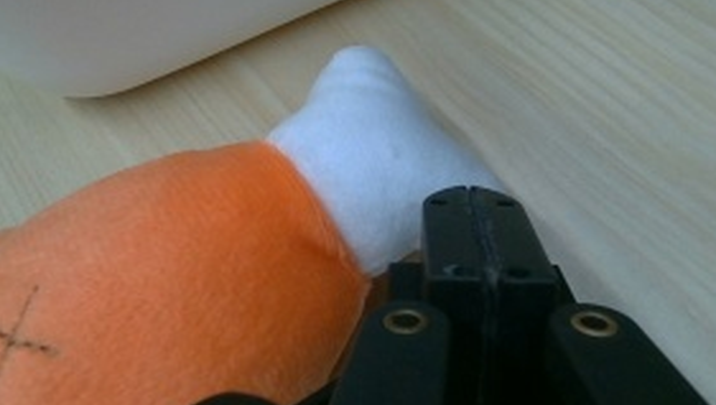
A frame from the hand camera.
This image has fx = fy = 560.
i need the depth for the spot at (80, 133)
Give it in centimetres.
17.3 centimeters
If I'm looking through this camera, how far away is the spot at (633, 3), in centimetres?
16.4 centimeters
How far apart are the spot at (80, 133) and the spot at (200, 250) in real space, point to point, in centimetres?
9.1 centimeters
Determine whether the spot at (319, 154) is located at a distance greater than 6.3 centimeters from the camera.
yep
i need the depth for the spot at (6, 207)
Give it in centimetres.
16.4 centimeters
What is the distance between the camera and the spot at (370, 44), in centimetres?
17.2 centimeters
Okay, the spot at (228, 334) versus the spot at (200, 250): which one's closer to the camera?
the spot at (228, 334)
